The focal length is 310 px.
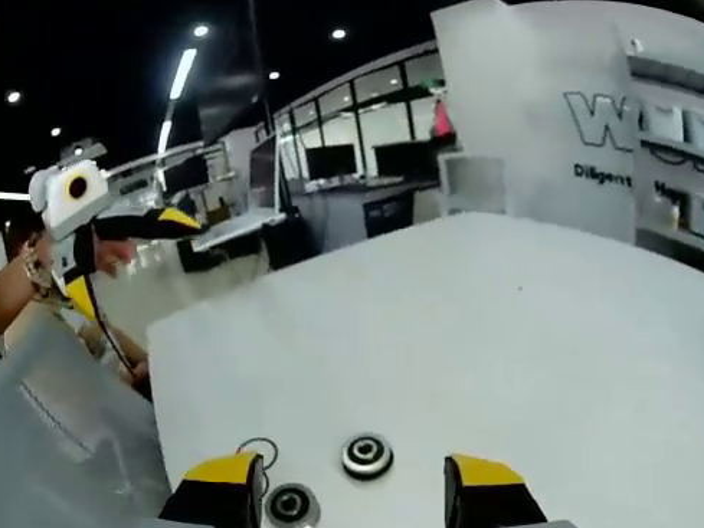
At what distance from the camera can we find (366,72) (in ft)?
11.68

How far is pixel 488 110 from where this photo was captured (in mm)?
2125

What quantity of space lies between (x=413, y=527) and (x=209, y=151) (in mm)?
5775

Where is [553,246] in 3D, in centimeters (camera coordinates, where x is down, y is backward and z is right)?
(-6.6, -68.6, 53.5)

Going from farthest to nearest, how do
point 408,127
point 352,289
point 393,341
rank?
1. point 408,127
2. point 352,289
3. point 393,341

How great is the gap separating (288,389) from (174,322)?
36.3cm

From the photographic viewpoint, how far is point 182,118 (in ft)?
12.99

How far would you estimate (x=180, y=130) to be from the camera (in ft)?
14.07

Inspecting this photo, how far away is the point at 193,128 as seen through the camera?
4.42m

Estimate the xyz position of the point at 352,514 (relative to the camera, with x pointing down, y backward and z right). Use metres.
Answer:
(0.187, -0.172, 0.000)

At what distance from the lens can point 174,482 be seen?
0.20 m

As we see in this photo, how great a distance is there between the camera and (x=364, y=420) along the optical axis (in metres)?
0.27

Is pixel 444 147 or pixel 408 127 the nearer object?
pixel 444 147

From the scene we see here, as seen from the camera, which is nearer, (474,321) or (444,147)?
(474,321)

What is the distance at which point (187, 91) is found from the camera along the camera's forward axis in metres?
3.28

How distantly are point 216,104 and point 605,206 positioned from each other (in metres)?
1.38

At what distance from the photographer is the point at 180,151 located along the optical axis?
4820 mm

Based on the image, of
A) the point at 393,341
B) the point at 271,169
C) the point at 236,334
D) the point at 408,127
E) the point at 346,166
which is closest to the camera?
the point at 393,341

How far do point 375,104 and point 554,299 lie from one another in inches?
159.27

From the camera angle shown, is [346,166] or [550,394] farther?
[346,166]

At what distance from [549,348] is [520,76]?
8.069 feet

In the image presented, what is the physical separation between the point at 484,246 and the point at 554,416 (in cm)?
55.1

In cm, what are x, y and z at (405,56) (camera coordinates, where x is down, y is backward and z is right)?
(-252.5, -300.0, 61.6)
